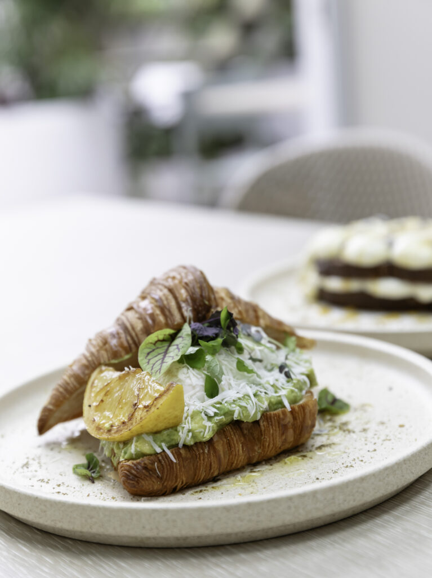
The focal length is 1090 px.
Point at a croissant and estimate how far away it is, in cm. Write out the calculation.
Pixel: (143, 321)
Edges: (38, 423), (231, 294)
Size in the image = sqrt((231 - 38)^2 + (423 - 294)^2) = 232 px
Physical size: about 14.1 cm
Distance = focal length * physical size / size in the image = 1090 * 14.1 / 232 = 66.2 cm
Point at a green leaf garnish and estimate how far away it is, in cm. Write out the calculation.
Pixel: (163, 349)
Edges: (141, 367), (190, 329)
Size in the image = sqrt((190 - 141)^2 + (367 - 329)^2) = 62 px
Physical size: about 3.6 cm
Distance = focal length * physical size / size in the image = 1090 * 3.6 / 62 = 63.3 cm
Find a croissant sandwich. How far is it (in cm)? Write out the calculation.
Pixel: (187, 386)
Edges: (42, 409), (312, 370)
Size in the image = sqrt((312 - 42)^2 + (409 - 370)^2) = 273 px
Physical size: about 15.7 cm
Distance = focal length * physical size / size in the image = 1090 * 15.7 / 273 = 62.7 cm
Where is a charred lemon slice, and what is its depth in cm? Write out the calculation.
Pixel: (130, 405)
Edges: (84, 405), (183, 405)
Size in the image = 183 - 84 = 99 px
Physical size: about 5.5 cm
Distance = focal length * physical size / size in the image = 1090 * 5.5 / 99 = 60.6 cm
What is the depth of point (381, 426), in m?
0.656
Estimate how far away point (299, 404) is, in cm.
62.9
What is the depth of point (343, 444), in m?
0.637
